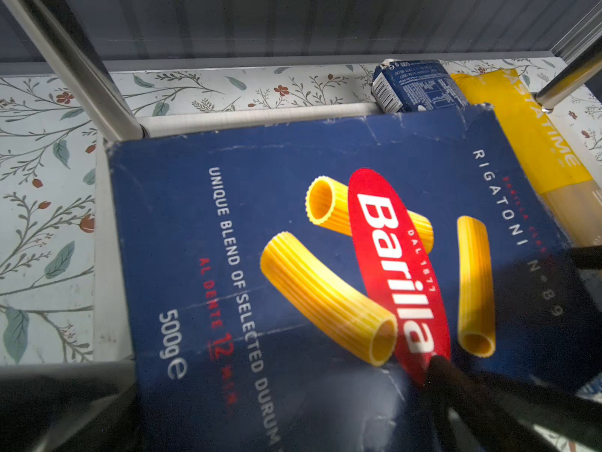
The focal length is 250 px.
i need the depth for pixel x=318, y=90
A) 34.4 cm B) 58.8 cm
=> A)
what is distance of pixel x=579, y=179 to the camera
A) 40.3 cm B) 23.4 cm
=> B)
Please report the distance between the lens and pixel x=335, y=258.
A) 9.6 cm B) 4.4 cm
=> A)
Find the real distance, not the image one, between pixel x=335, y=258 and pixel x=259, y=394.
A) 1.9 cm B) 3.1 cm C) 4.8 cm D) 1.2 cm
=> C)
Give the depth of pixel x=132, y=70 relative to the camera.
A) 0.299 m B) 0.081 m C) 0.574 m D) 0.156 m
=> A)
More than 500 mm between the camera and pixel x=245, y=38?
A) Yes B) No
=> B)
